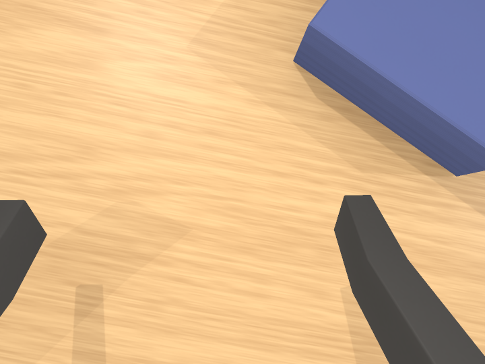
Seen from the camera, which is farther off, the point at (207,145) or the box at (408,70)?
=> the point at (207,145)
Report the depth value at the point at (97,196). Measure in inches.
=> about 5.0 inches
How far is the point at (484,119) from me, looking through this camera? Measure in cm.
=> about 11.2 centimetres
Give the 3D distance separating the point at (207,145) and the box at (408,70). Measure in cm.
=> about 7.8 centimetres
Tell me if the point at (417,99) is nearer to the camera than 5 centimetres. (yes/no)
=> no
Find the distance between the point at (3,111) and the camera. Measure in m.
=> about 0.129 metres
